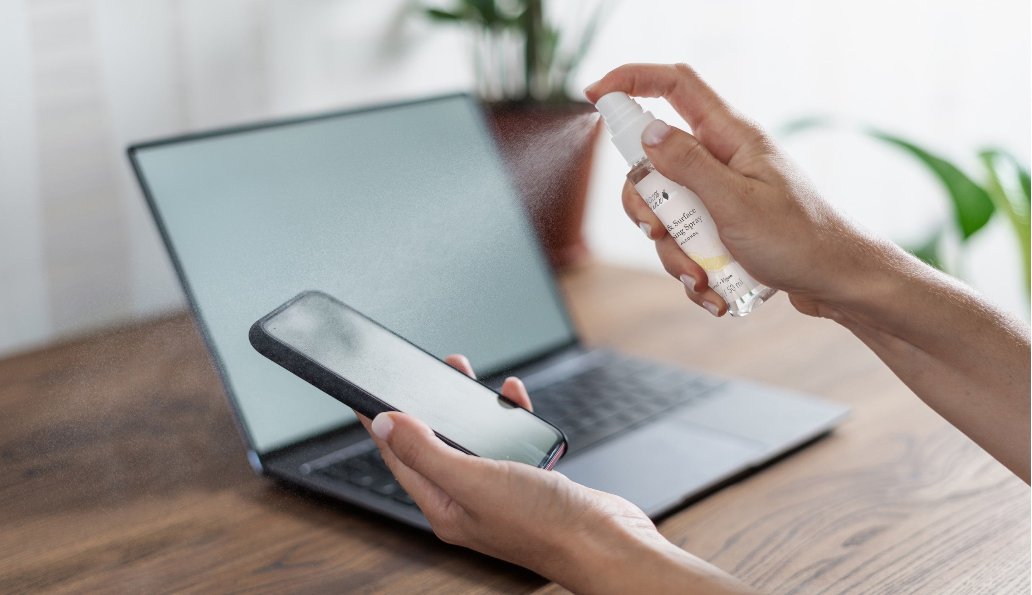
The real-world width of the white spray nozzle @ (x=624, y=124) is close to 2 cm.
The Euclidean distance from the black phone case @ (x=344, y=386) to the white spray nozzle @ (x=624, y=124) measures 17 cm.
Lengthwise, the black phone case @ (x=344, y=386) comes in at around 14 cm.
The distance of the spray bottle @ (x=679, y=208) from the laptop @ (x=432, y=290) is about 13 cm.
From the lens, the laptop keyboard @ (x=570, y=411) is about 64 cm away.
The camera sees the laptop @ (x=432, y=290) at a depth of 55 cm.
